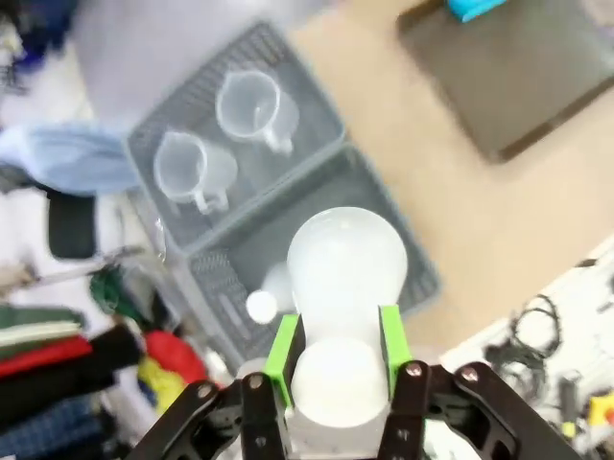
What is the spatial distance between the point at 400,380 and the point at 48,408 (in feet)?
4.178

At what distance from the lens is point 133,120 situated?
1.723 meters

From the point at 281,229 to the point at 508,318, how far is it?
1.597 ft

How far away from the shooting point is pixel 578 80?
1.378 feet

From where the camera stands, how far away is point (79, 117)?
72.86 inches

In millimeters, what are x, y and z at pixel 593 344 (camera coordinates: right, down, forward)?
(641, 246, 570)

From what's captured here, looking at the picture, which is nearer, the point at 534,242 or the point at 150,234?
the point at 534,242

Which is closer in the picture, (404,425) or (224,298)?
(404,425)

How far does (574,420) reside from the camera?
54.3 centimetres

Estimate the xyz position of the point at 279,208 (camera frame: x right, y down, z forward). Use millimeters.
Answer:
(-45, -42, 528)

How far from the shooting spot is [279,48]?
0.496 m

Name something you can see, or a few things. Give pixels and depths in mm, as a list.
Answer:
- flask (348, 261): 180 mm

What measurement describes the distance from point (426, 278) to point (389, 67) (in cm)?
33.8

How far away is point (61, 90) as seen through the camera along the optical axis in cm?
189.7

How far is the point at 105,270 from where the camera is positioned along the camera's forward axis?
1640 millimetres

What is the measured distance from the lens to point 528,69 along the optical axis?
44.5cm

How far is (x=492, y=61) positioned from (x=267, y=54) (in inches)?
14.52

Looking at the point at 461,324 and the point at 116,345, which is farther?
the point at 116,345
